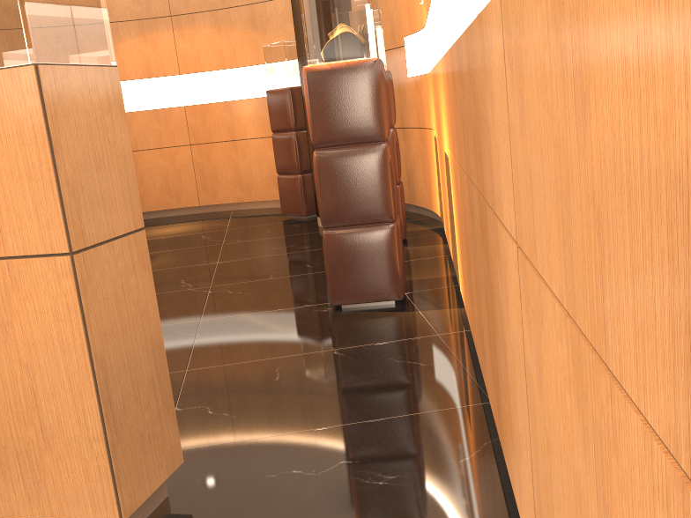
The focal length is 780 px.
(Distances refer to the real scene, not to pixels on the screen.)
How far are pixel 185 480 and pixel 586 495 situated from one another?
2.01 meters

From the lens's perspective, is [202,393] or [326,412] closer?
[326,412]

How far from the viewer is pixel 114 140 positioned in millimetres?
2423

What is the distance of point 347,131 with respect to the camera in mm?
4638

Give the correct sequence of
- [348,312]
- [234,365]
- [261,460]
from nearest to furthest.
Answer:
[261,460], [234,365], [348,312]

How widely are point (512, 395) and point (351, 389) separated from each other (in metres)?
1.56

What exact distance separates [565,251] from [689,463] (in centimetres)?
50

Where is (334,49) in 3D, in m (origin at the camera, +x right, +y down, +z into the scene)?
(-0.06, -1.22, 4.59)

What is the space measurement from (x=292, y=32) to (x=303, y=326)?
19.7 ft

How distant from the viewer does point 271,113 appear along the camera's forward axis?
9064 millimetres

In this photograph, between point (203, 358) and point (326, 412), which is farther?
point (203, 358)

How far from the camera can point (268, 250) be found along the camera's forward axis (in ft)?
23.9

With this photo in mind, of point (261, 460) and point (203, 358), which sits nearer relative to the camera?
point (261, 460)

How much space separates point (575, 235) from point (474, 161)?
5.35 feet

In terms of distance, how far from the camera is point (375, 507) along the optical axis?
2.47 m

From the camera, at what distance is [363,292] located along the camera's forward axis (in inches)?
190

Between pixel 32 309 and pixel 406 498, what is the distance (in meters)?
1.29

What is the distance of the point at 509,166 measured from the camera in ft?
5.35

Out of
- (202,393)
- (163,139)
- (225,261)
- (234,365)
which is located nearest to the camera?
(202,393)

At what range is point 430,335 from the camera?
418cm

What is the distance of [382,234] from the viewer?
4.75m

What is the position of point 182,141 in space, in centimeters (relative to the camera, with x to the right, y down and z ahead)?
(-219, -158, 1055)

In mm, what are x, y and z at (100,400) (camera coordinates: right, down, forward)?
(-710, 411, 2285)
